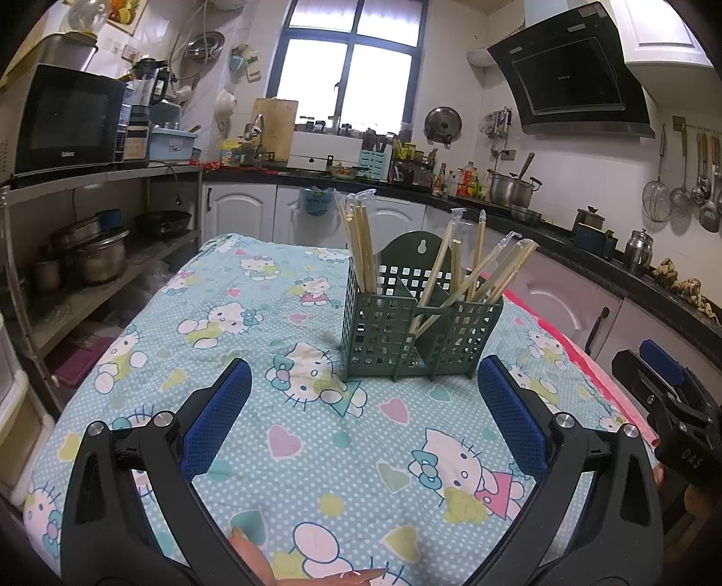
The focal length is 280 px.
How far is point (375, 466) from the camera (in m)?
0.197
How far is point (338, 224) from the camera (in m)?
1.445
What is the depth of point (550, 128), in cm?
105.2
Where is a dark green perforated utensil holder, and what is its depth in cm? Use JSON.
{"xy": [377, 345], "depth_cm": 29.1}
